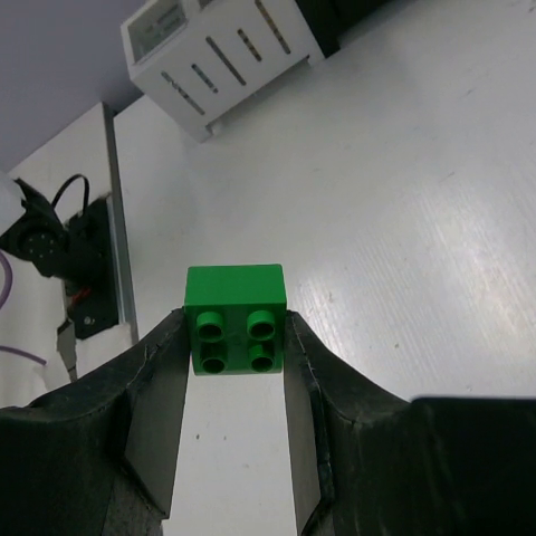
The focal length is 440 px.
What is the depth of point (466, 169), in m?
0.392
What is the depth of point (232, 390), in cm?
44.2
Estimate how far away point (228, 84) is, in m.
0.514
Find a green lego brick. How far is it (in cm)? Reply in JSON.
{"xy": [235, 304], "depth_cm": 13.5}
